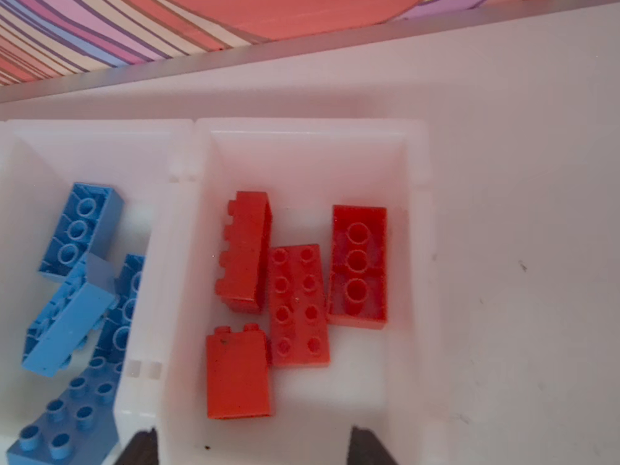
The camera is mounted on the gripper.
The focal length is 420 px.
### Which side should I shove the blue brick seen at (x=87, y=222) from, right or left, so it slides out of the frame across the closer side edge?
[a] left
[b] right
[b] right

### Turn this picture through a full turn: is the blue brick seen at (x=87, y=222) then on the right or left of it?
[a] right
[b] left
[b] left

